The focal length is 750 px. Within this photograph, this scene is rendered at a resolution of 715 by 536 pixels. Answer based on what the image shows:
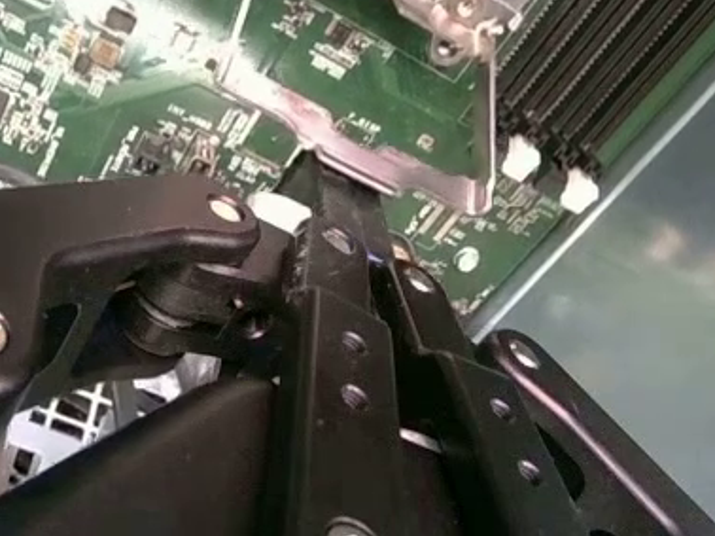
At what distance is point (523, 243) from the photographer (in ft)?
0.777

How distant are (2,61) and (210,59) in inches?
2.15

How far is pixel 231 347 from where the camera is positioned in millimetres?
110

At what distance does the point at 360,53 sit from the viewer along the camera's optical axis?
0.639 feet

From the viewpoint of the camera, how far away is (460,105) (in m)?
0.206

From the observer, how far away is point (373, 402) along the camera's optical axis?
85mm

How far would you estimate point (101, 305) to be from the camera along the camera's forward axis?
0.311ft

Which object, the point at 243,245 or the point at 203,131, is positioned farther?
the point at 203,131

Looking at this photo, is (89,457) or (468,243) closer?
(89,457)

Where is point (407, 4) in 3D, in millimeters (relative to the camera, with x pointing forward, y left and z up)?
(184, -12, 65)

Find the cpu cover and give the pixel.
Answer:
(343, 127)

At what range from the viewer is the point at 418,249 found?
0.234m

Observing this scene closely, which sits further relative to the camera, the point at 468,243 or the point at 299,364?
the point at 468,243

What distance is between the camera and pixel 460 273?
9.53 inches

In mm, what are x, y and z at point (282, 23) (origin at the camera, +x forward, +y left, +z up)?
(188, 19, 62)

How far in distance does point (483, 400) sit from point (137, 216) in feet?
0.165

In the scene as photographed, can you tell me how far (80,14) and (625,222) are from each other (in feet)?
0.508

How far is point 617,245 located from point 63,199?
0.162 metres
